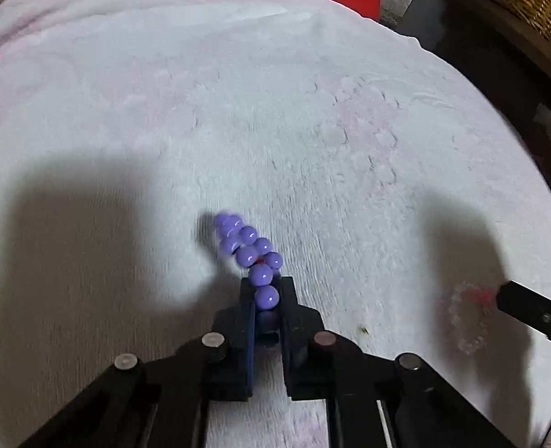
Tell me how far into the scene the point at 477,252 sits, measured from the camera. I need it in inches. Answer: That's 6.7 inches.
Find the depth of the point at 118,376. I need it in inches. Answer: It's about 2.3 inches away.
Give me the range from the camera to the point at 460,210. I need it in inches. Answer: It's about 7.4 inches away.
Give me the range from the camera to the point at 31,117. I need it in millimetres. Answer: I'd say 124 millimetres.
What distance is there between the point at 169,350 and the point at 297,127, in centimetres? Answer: About 15.0 centimetres.
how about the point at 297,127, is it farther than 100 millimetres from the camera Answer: yes
